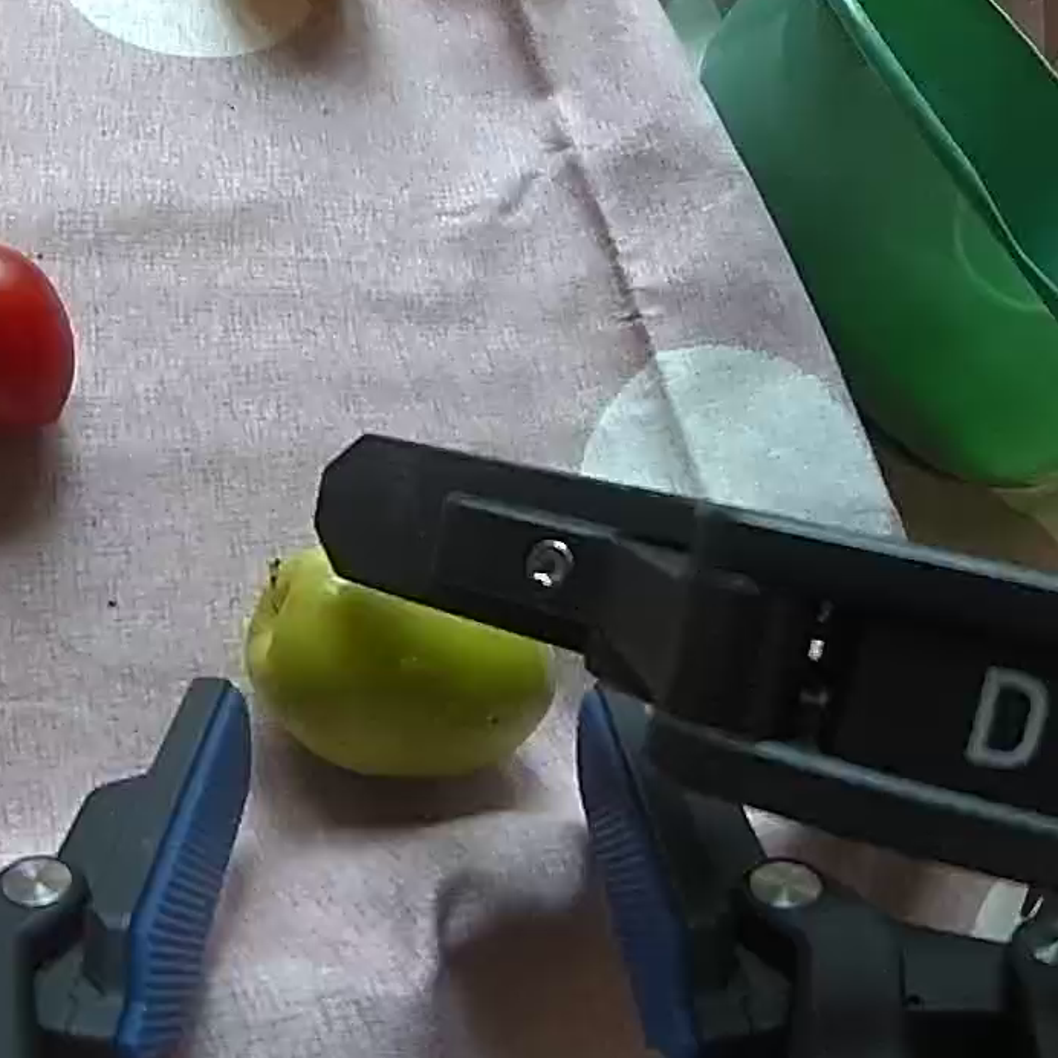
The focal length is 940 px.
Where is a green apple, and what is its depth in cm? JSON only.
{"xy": [378, 681], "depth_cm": 12.0}
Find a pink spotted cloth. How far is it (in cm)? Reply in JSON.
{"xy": [445, 204], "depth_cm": 20.4}
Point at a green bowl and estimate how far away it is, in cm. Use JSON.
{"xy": [999, 294], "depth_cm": 17.5}
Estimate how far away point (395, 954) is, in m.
0.100
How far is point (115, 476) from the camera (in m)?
0.147
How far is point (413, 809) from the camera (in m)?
0.140
